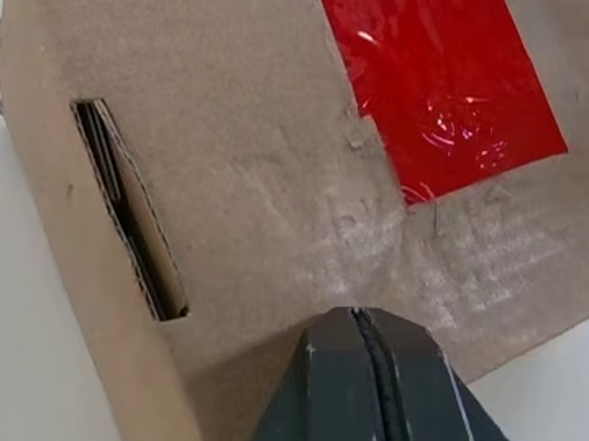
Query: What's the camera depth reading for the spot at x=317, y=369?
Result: 2.8 inches
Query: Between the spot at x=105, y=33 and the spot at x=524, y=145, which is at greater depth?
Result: the spot at x=524, y=145
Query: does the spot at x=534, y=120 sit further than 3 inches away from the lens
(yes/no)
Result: yes
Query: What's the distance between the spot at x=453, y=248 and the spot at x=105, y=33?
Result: 2.6 inches
